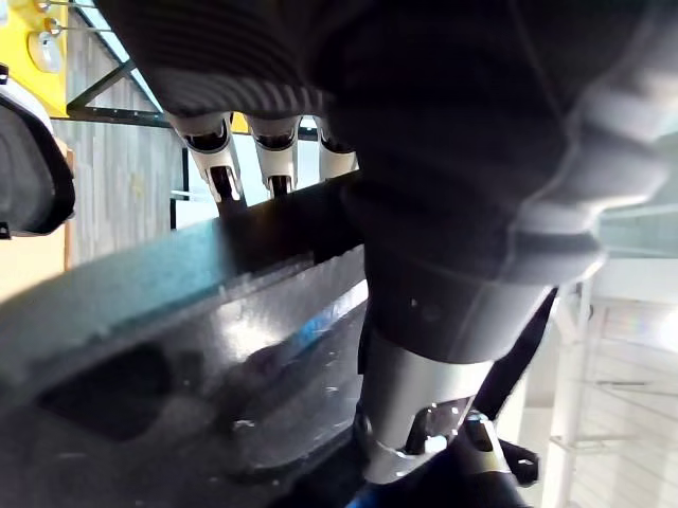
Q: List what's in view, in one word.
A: Gripper
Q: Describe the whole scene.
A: A robotic hand with dark padding and silver-and-black fingers is up close against a large, shiny black object. The background is a bright indoor space turned on its side, with grey wood-look flooring and something yellow at the upper left. The right side is pale and overexposed.
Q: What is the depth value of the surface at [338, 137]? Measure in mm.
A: 68
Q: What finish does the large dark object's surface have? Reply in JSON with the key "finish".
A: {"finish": "glossy"}
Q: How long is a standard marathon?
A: About 42.2 kilometres
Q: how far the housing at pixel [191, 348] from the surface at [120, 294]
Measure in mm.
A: 25
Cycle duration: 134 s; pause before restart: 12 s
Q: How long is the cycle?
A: 134 seconds
